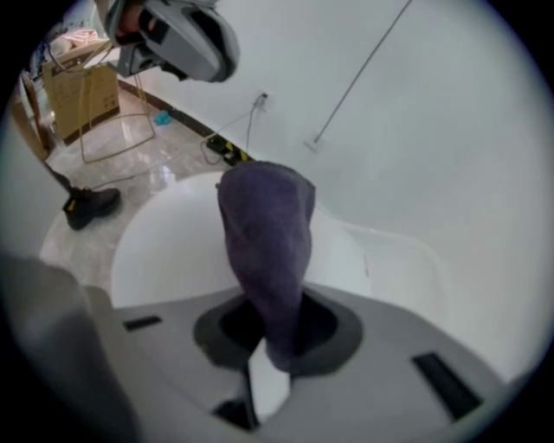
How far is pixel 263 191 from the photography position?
0.08 meters

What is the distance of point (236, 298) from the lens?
0.243ft

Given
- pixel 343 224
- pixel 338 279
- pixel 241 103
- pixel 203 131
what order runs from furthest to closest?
pixel 203 131, pixel 241 103, pixel 343 224, pixel 338 279

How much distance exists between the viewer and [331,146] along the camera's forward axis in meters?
0.58

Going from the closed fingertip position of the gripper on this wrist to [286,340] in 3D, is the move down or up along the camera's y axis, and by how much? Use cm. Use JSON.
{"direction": "down", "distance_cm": 3.6}

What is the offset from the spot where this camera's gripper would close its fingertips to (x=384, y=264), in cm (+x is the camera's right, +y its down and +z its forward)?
(27.0, 6.0, 15.8)

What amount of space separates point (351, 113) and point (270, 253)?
2.285 ft

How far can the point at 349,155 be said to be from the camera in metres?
0.58

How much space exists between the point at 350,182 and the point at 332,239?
58.5 centimetres

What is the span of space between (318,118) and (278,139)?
22.9 centimetres

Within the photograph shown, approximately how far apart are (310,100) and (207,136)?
646 millimetres

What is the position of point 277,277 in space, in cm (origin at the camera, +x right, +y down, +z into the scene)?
(-0.1, 3.5, 7.4)

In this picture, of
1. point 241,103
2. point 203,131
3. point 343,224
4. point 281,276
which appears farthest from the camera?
point 203,131

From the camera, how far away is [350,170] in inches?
25.11

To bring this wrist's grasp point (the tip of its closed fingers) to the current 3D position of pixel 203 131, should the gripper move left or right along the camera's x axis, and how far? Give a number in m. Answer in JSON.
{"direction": "left", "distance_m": 0.474}

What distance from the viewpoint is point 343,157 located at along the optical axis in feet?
1.97

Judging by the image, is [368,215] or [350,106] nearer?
[350,106]

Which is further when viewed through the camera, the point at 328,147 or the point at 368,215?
the point at 368,215

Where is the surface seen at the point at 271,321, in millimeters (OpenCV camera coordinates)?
(-5, 69, 75)

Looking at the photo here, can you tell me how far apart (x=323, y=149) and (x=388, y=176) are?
15.51 inches

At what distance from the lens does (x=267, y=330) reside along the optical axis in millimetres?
77

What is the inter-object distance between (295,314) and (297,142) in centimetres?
71.8

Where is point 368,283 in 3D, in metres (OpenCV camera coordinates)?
(0.184, 0.133, 0.224)

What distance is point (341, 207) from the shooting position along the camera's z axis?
32.32 inches

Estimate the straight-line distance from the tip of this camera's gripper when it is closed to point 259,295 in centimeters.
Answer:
3.2

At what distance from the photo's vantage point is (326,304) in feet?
0.22

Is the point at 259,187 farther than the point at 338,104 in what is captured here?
No
